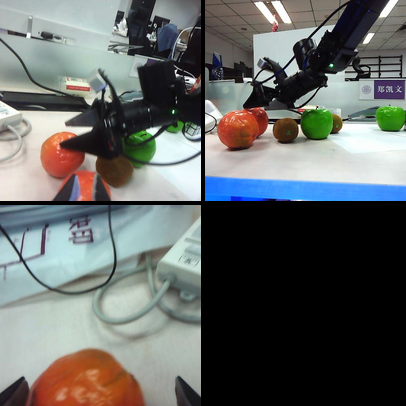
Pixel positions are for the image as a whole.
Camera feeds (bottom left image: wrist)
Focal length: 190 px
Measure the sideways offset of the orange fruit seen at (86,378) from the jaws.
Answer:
0.4 centimeters left.
